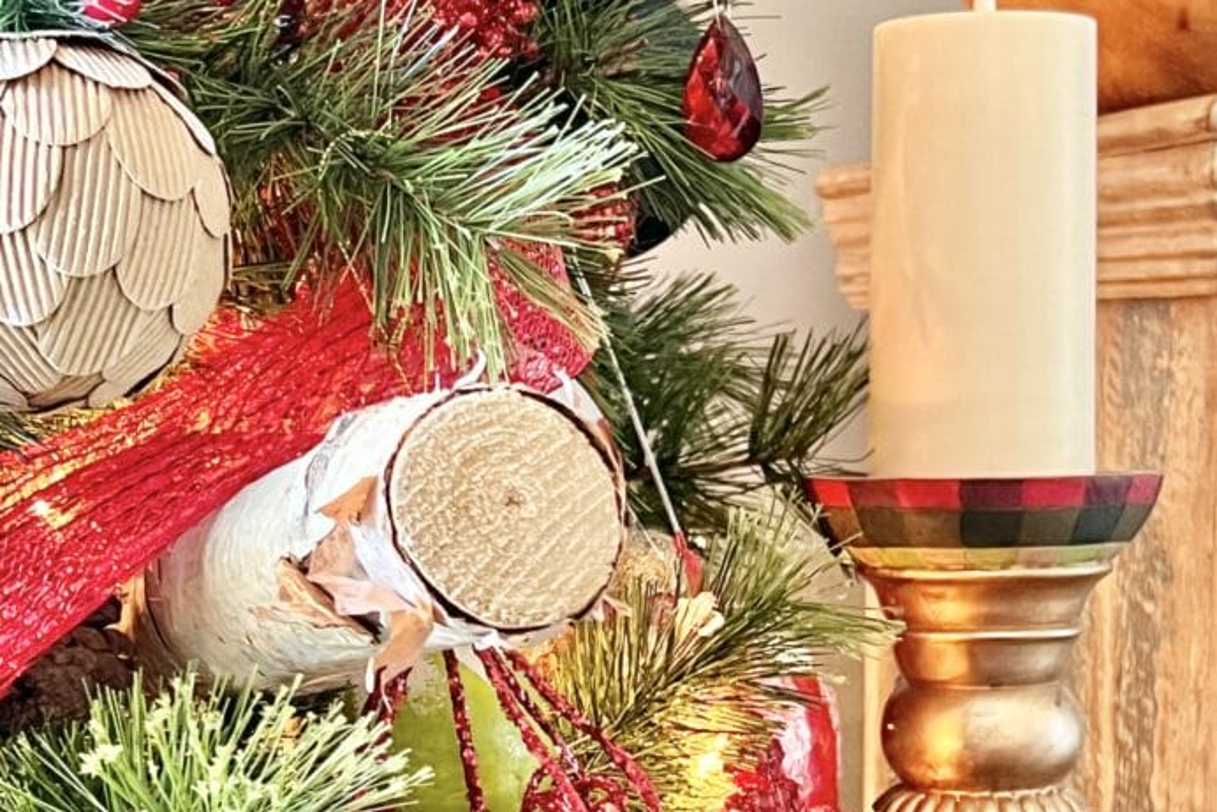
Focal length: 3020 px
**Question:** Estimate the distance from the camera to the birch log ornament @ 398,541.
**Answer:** about 0.716m

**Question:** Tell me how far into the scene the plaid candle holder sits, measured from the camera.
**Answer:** about 1.041m

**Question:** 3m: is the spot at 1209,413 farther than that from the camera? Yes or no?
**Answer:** no

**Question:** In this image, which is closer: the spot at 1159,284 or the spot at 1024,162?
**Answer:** the spot at 1024,162

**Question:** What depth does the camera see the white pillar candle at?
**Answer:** about 1.021m

